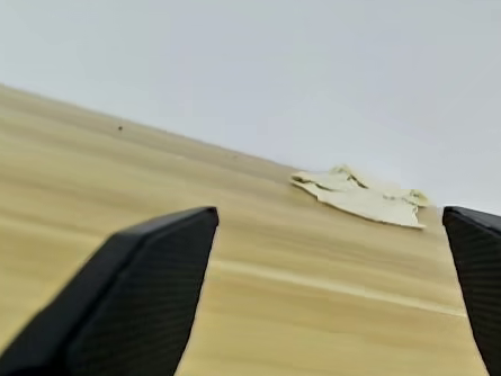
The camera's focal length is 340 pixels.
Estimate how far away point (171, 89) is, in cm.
52.4
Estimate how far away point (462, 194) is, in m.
0.628
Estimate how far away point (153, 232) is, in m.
0.070
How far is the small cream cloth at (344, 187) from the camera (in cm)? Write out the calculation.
Physical span ~ 21.0 cm
Edge pixels: (299, 172), (415, 212)
Apparent span = sqrt((415 - 299)**2 + (212 - 172)**2) = 123 px
Distance from the camera = focal length * physical span / apparent span = 340 * 21.0 / 123 = 58.0 cm
